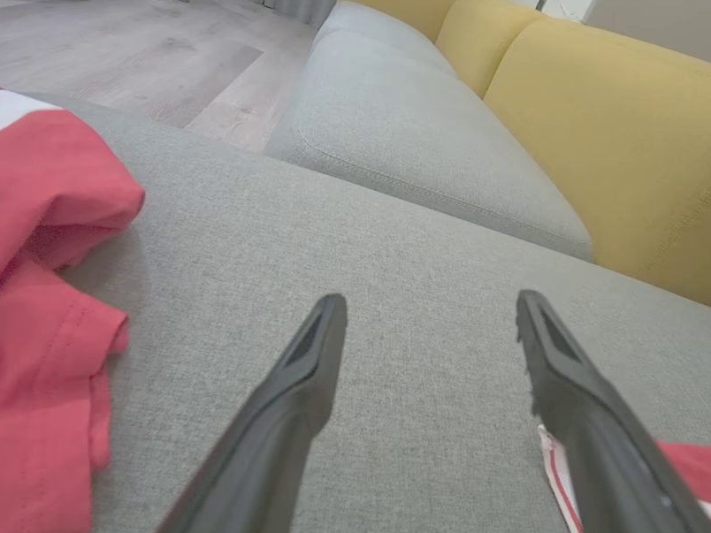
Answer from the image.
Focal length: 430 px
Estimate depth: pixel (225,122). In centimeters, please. approx. 138.3 cm
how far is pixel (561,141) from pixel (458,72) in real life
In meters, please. approx. 1.063 m
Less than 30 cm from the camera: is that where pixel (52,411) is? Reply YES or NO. YES
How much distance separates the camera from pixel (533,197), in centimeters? approx. 69.5 cm
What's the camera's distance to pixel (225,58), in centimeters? approx. 189.5 cm
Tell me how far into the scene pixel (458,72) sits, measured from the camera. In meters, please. approx. 1.867 m
